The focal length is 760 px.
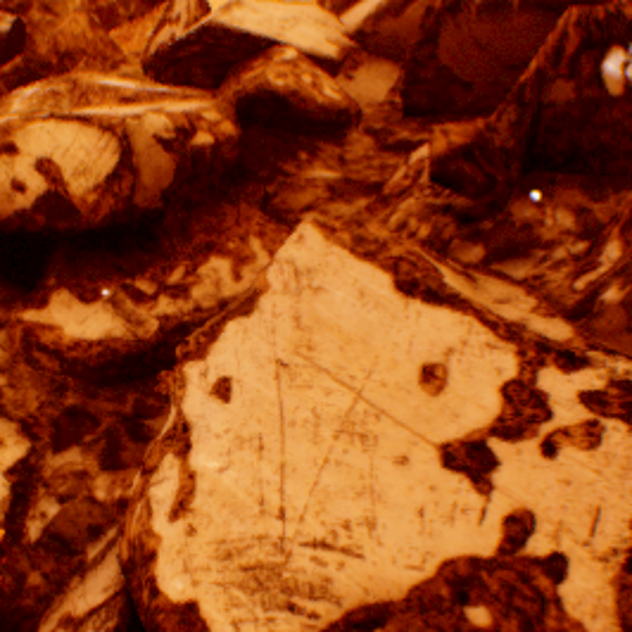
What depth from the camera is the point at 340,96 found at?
5.71m

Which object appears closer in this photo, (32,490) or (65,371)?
(32,490)

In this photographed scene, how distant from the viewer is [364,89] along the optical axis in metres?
6.35

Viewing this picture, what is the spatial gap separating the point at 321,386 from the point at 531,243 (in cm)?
130

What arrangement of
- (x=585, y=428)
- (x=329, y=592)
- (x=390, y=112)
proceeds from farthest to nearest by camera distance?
(x=390, y=112), (x=585, y=428), (x=329, y=592)

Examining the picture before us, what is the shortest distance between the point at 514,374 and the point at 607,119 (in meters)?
1.61

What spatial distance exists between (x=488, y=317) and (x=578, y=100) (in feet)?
4.55

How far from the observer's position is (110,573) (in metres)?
2.87

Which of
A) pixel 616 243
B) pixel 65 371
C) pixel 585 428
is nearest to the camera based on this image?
pixel 585 428

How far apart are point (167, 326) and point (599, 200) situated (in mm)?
2083

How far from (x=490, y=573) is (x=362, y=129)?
12.6ft

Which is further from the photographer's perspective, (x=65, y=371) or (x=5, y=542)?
(x=65, y=371)

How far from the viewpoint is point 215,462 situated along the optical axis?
110 inches

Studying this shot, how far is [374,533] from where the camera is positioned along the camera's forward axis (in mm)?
2603

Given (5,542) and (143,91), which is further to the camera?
(143,91)

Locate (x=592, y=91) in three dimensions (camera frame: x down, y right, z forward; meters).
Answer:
(-0.95, 1.16, 3.81)

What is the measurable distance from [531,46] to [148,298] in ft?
10.1

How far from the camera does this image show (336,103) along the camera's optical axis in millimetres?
5551

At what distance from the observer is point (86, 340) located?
383 centimetres

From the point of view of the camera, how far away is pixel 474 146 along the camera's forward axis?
3637mm

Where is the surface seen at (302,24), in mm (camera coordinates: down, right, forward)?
(-2344, -189, 6665)

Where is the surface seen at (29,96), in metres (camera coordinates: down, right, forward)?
(-1.75, -2.33, 6.01)

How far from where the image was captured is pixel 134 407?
3.82 meters
